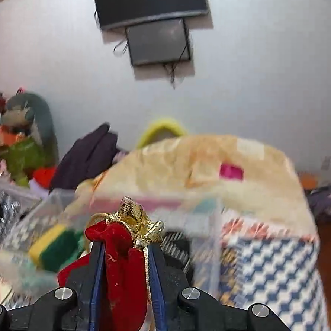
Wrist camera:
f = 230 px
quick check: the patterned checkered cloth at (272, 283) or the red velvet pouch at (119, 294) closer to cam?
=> the red velvet pouch
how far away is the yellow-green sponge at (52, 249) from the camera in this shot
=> ~232 millimetres
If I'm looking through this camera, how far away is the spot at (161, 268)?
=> ~90 millimetres
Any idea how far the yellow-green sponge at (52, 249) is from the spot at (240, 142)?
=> ~779 millimetres
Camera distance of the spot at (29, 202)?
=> ~167 millimetres
